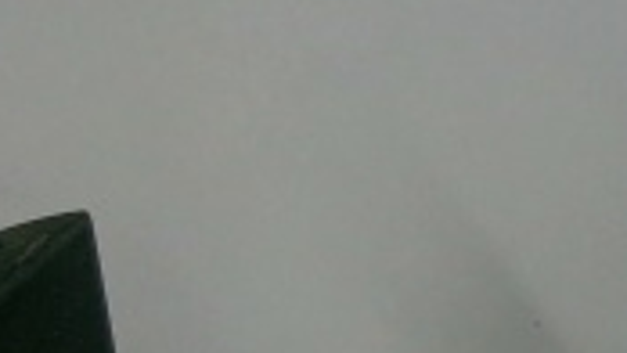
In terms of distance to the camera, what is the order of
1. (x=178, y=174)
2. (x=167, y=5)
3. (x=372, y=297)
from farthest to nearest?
1. (x=167, y=5)
2. (x=178, y=174)
3. (x=372, y=297)

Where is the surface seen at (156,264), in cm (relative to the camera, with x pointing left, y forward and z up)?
(3.5, 18.7, -2.1)

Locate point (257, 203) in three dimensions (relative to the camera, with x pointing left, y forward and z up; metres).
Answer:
(0.012, 0.189, -0.007)

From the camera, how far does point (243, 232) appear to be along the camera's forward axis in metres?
0.187

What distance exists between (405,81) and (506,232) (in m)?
0.048

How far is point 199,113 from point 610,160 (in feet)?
0.332

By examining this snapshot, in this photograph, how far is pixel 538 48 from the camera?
19.6 cm

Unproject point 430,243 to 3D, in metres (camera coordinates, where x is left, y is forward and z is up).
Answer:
(-0.027, 0.177, -0.015)

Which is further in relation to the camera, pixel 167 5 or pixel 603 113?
pixel 167 5

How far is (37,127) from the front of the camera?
0.209 metres

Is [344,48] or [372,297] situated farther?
[344,48]

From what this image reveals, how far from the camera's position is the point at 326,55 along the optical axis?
0.674 feet

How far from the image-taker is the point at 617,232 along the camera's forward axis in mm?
170

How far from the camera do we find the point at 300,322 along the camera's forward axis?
0.174 m

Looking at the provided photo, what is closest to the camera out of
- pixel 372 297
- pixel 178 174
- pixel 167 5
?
pixel 372 297

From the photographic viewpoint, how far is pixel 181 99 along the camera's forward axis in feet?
0.677

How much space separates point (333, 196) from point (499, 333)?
0.051 metres

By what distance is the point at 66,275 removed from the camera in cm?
8.5

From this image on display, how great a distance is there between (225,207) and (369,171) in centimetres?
3.5

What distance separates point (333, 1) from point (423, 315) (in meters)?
0.089

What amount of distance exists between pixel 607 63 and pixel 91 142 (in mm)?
129

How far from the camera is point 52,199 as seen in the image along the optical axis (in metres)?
0.199

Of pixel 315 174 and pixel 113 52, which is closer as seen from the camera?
pixel 315 174
